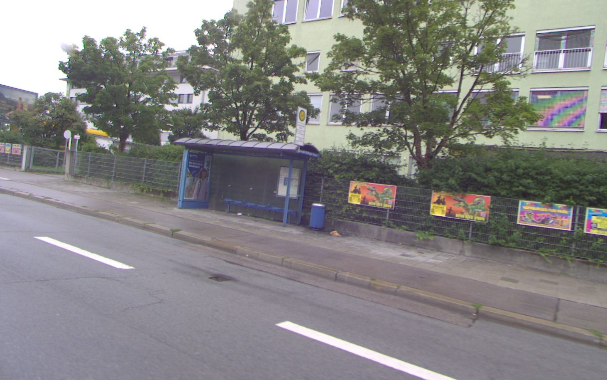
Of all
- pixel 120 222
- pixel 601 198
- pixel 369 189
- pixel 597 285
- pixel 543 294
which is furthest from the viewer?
pixel 369 189

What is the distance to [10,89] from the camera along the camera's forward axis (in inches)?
1306

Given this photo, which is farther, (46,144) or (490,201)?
(46,144)

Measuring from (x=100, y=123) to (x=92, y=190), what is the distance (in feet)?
11.0

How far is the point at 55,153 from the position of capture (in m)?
27.7

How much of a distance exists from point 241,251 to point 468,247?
247 inches

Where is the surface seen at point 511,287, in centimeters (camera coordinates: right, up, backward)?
(419, -188, -811)

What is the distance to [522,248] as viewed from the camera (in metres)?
10.7

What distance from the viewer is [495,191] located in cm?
1109

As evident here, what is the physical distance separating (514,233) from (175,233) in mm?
8939

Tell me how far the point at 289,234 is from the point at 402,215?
365 centimetres

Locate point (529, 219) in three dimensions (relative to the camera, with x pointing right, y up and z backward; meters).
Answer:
(5.93, -0.75, -10.58)

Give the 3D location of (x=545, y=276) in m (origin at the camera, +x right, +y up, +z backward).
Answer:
(5.72, -1.97, -9.51)

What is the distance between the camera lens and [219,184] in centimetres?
1686

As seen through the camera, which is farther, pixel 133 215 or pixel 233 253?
pixel 133 215

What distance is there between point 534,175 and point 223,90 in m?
11.4

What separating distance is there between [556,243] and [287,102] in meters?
10.2

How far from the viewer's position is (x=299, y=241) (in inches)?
444

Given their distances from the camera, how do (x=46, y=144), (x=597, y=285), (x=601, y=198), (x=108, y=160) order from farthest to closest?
(x=46, y=144) > (x=108, y=160) > (x=601, y=198) > (x=597, y=285)

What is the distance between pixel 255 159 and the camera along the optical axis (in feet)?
51.9

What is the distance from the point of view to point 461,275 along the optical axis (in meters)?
8.84

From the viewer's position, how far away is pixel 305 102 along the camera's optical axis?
19.1 m

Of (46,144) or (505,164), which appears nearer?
(505,164)
